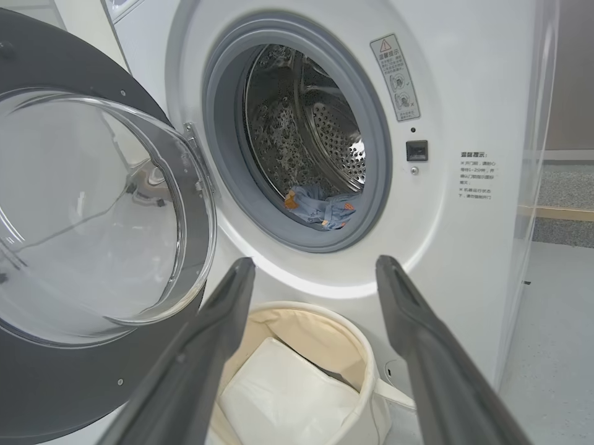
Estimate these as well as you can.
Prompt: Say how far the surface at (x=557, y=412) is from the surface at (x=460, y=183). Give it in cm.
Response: 48 cm.

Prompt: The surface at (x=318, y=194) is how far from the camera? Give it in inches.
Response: 23 in.

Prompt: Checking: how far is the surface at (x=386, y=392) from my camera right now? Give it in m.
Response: 0.40 m.

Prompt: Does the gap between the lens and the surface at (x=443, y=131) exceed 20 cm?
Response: Yes.

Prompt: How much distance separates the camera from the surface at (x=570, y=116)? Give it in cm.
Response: 90 cm.

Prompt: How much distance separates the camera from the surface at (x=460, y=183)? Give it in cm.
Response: 30 cm.

